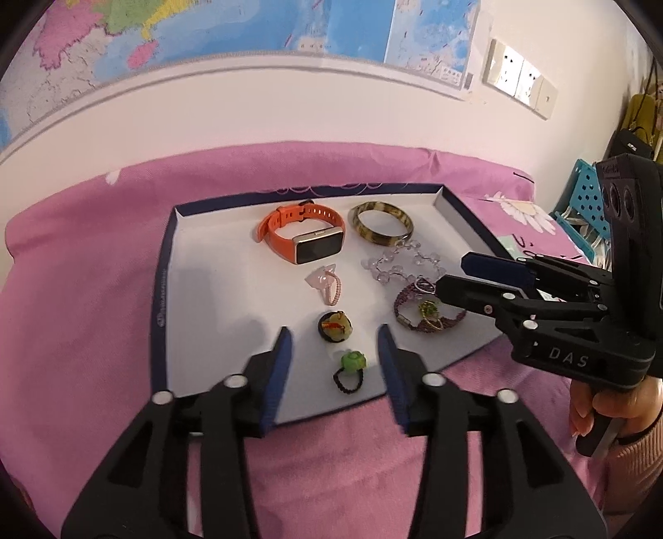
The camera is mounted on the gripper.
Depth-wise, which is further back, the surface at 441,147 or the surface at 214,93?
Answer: The surface at 441,147.
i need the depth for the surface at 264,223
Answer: Approximately 20.4 cm.
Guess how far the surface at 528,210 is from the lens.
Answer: Approximately 36.9 cm.
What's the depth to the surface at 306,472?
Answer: Approximately 10.5 cm.
